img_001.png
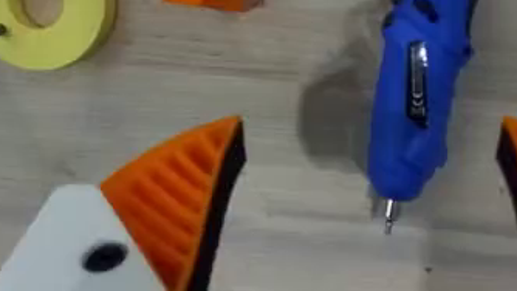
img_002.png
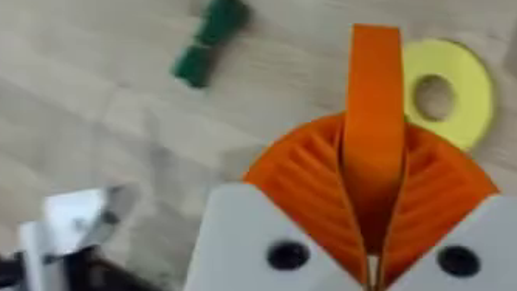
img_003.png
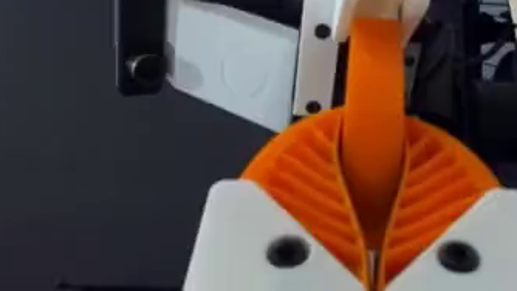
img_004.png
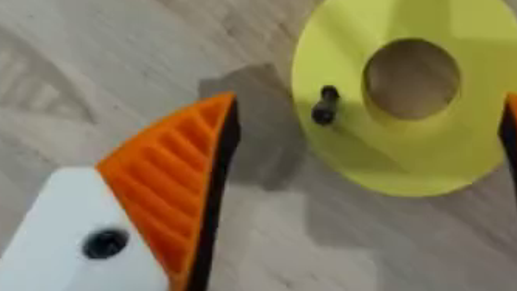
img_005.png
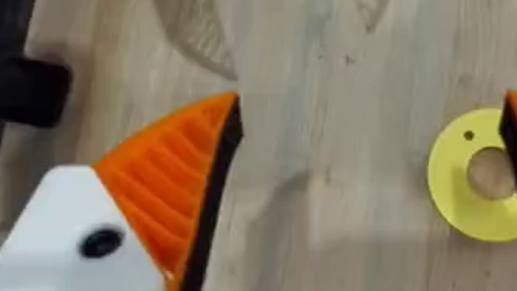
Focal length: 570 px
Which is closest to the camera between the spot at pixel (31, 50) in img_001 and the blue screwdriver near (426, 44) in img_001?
Of the spot at pixel (31, 50) in img_001 and the blue screwdriver near (426, 44) in img_001, nearest the camera position is the blue screwdriver near (426, 44) in img_001.
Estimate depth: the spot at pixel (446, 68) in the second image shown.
The camera sees the spot at pixel (446, 68) in the second image shown at a depth of 15.9 inches.
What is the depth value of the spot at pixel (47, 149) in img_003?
The spot at pixel (47, 149) in img_003 is at a depth of 107.6 inches.
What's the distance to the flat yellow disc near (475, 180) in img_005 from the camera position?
The flat yellow disc near (475, 180) in img_005 has a depth from the camera of 14.8 inches.
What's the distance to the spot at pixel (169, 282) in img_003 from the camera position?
The distance between the lens and the spot at pixel (169, 282) in img_003 is 93.8 inches.
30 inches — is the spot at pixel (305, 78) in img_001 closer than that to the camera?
yes
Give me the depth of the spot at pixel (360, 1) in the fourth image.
The camera sees the spot at pixel (360, 1) in the fourth image at a depth of 7.7 inches.
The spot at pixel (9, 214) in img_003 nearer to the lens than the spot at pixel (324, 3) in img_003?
no
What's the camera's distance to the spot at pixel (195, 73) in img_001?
The camera sees the spot at pixel (195, 73) in img_001 at a depth of 15.1 inches.
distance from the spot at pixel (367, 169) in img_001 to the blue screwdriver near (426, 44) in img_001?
As the crow flies, the spot at pixel (367, 169) in img_001 to the blue screwdriver near (426, 44) in img_001 is 3.3 inches.
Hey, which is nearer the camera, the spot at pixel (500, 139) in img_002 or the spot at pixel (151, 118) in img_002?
Depth-wise, of the spot at pixel (500, 139) in img_002 and the spot at pixel (151, 118) in img_002, the nearer is the spot at pixel (500, 139) in img_002.
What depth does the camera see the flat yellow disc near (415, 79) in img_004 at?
Measured from the camera, the flat yellow disc near (415, 79) in img_004 is 8.5 inches away.
